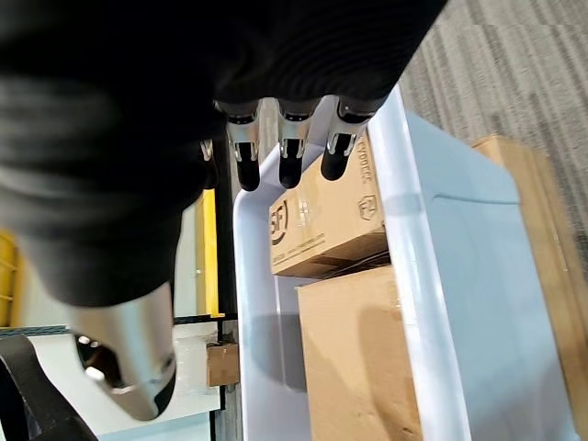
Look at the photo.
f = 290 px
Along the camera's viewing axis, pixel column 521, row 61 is 48.0 cm out.
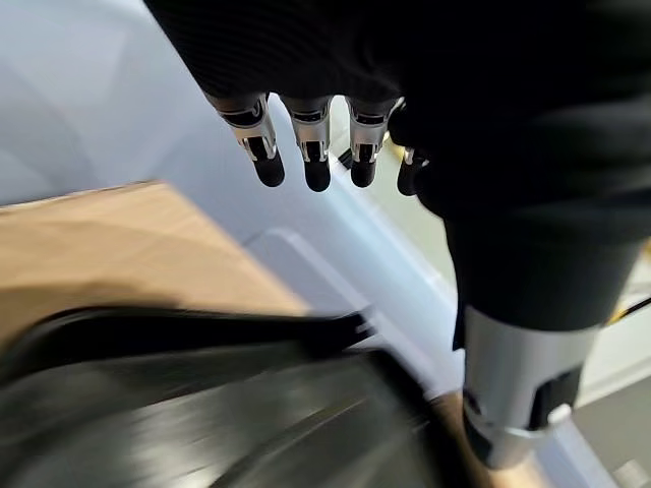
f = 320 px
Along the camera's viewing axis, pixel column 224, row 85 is 8.1 cm out.
